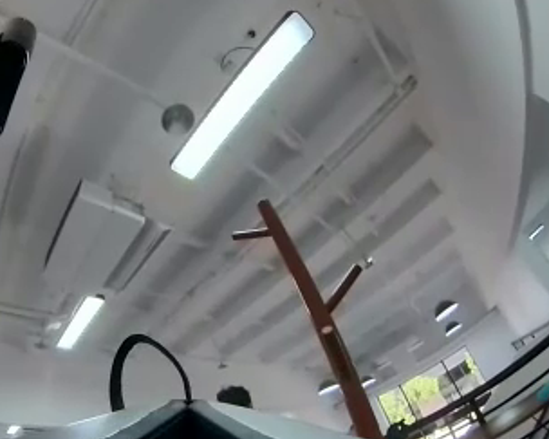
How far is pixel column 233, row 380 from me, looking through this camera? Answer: 4.74 metres
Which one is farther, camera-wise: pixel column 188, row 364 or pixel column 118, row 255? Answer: pixel column 188, row 364
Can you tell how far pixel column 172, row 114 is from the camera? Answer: 1.42 metres
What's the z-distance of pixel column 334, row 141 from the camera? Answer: 2.75 metres
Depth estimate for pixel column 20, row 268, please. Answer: 1.84 metres
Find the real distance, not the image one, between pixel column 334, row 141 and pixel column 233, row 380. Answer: 4.55 metres
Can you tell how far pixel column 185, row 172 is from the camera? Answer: 1.68 metres
